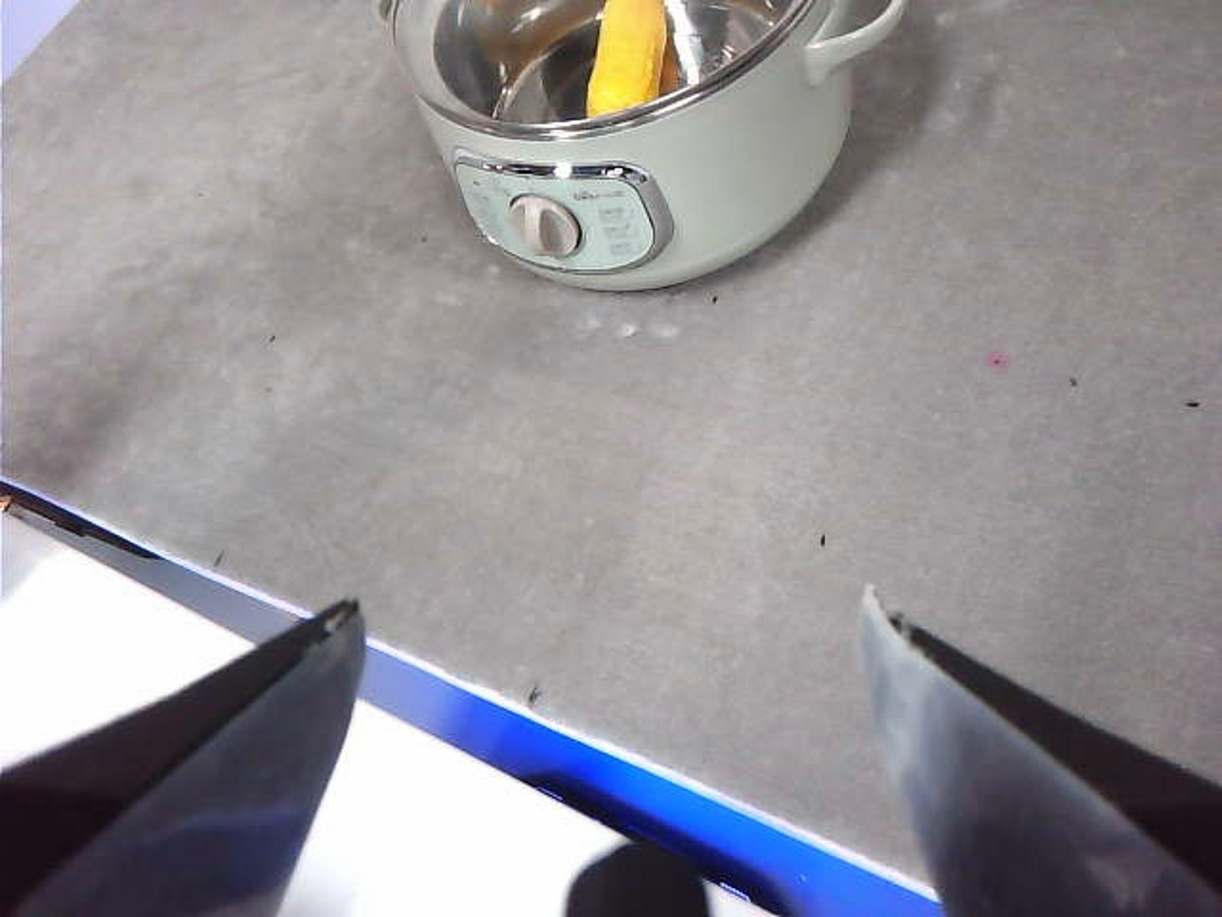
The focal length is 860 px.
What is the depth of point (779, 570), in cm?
42.4
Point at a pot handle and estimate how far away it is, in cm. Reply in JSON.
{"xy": [833, 52], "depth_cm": 41.4}
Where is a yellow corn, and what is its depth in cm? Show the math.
Pixel: (625, 75)
Edge pixels: (595, 53), (661, 63)
Size in the image = √((661 - 595)² + (63 - 53)²) = 67 px
True size ≈ 4.0 cm
Depth = focal length × true size / size in the image = 860 × 4.0 / 67 = 51.3 cm
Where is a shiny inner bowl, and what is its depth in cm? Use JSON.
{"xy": [493, 62], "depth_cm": 53.5}
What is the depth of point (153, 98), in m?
0.744
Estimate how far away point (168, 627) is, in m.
0.498
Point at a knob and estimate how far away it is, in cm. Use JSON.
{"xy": [545, 224], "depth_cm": 45.0}
